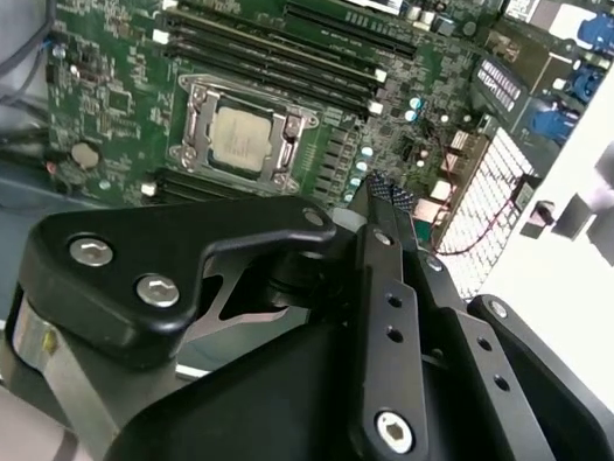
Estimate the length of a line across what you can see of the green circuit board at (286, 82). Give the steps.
Real span ≈ 29.8 cm
Opposite edges: (49, 82), (469, 82)
Span in the image = 469 − 49 = 420 px
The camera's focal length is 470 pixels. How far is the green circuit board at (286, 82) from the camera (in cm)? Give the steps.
Distance from the camera = focal length × real span ÷ span in the image = 470 × 29.8 ÷ 420 = 33.3 cm
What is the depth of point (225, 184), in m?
0.367
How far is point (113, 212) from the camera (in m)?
0.082
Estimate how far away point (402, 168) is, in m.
0.355
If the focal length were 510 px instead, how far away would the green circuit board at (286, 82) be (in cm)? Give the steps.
Distance from the camera = focal length × real span ÷ span in the image = 510 × 29.8 ÷ 420 = 36.2 cm
